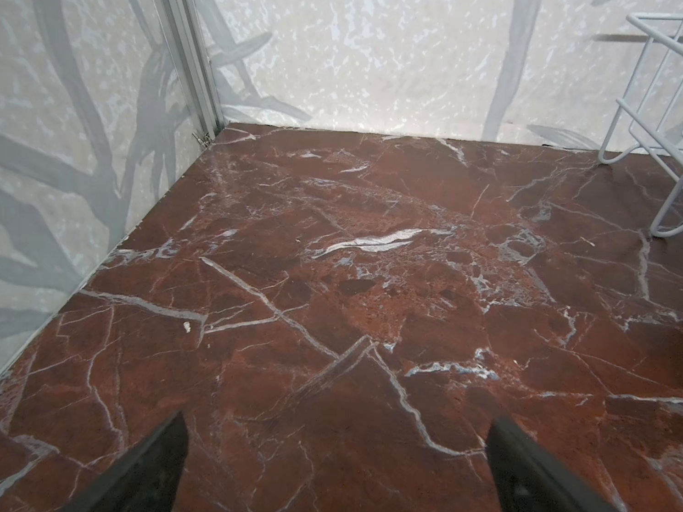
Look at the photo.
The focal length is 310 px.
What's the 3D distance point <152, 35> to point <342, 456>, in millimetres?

Between point <152, 35> and point <342, 456>, the distance is 441 mm.

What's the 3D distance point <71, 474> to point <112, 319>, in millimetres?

Between point <71, 474> and point <112, 319>, the distance is 91 mm.

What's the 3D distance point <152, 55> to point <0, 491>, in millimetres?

Between point <152, 55> and point <0, 491>, the distance is 388 mm.

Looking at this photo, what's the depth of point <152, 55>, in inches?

Measured from the camera, point <152, 55> is 13.9 in away.

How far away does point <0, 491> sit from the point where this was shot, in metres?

The camera sees point <0, 491> at a depth of 0.150 m.

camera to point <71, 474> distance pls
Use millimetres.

Along the camera's viewing axis, point <71, 474> is 155 mm out.

